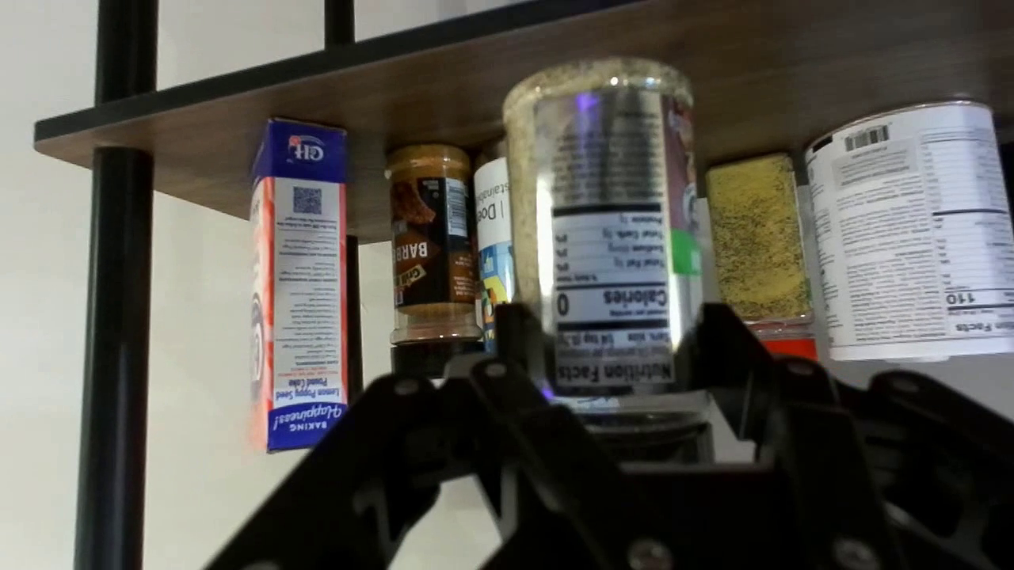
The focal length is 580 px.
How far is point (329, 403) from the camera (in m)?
0.29
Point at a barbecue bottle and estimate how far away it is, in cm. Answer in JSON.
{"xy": [433, 245], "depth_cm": 33.6}
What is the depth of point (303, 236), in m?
0.30
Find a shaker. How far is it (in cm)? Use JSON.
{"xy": [610, 237], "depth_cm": 14.4}
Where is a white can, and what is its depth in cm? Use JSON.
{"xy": [911, 230], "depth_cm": 29.5}
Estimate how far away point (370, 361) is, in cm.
65.8
